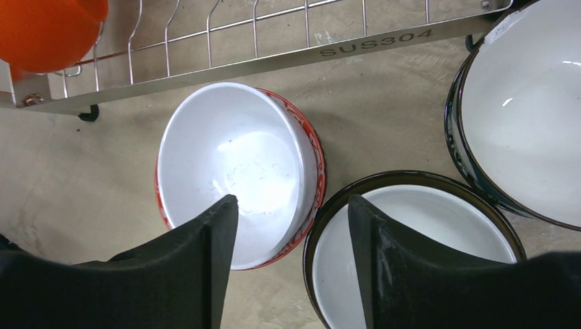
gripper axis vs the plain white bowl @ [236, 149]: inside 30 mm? No.
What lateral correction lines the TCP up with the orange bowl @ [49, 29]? Left by 174 mm.
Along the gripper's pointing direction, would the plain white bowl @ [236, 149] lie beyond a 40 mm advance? Yes.
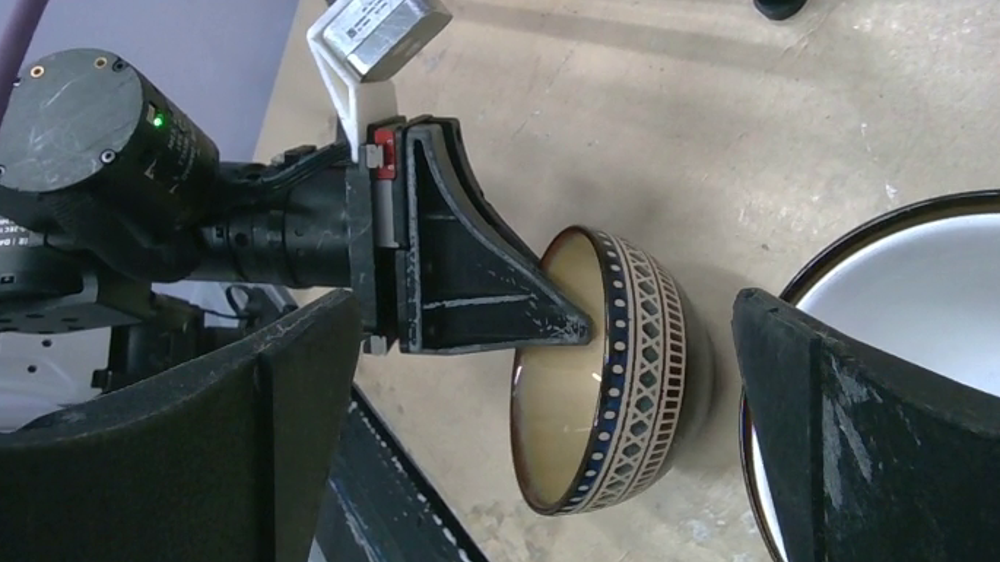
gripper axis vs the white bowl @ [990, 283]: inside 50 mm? No.
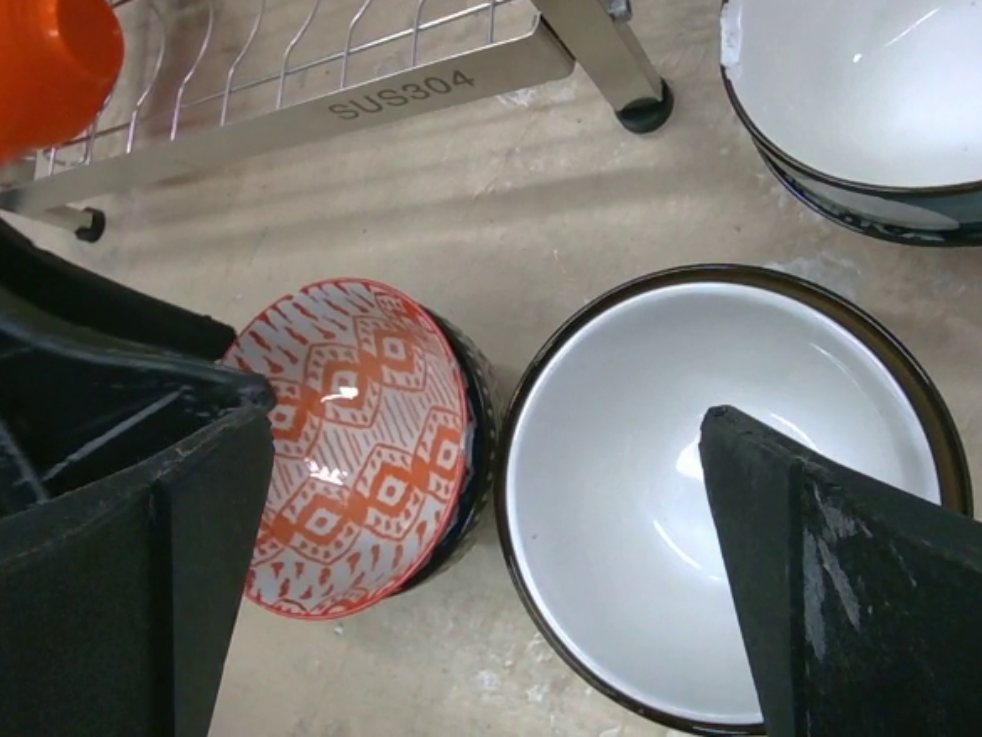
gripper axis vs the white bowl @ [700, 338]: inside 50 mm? No.
